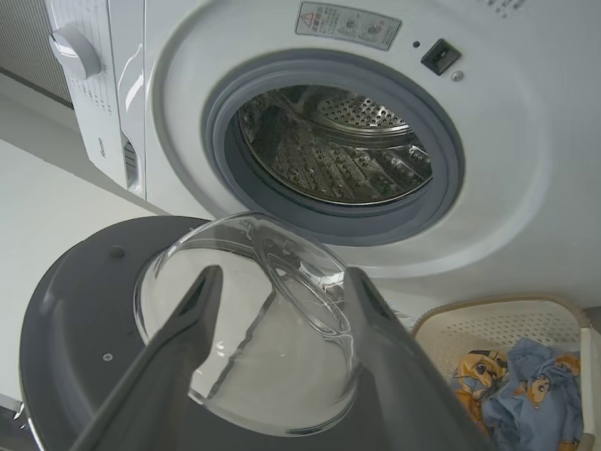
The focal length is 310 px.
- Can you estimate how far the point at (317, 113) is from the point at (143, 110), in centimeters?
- 36.1 cm.
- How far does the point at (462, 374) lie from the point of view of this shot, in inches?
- 21.4 in.
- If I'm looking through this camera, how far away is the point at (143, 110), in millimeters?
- 384 mm.
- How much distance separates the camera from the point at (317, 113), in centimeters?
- 64.5 cm.
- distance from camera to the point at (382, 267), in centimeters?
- 55.7 cm.
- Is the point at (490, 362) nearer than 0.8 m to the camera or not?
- Yes.
